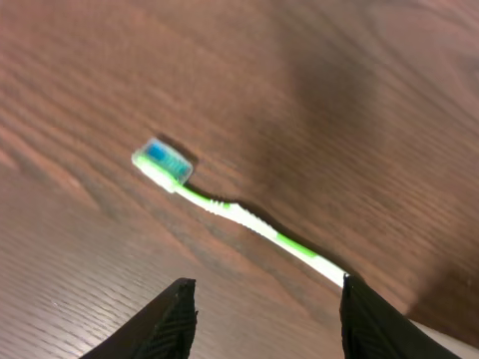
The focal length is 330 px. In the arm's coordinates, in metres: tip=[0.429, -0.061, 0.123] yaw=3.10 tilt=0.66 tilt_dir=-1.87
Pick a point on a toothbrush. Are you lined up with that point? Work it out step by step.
Toothbrush: pixel (157, 159)
Spot straight below the gripper: (223, 261)
Error right in the image ≈ -0.048 m
Error up in the image ≈ 0.068 m
Image right, in the arm's axes = (cos(yaw), sin(yaw)) = (cos(3.10), sin(3.10)) = (-0.999, 0.042)
Image up, in the arm's axes = (-sin(yaw), cos(yaw)) = (-0.042, -0.999)
Move = error right × image right + error up × image up = -0.048 × (-0.999, 0.042) + 0.068 × (-0.042, -0.999) = (0.045, -0.070) m
Goal = tip + move = (0.429, -0.061) + (0.045, -0.070) = (0.474, -0.131) m
Length of the move = √(0.045² + (-0.070)²) = 0.083 m
Lined up (within 0.02 m)? 0.083 ≥ 0.02, so no
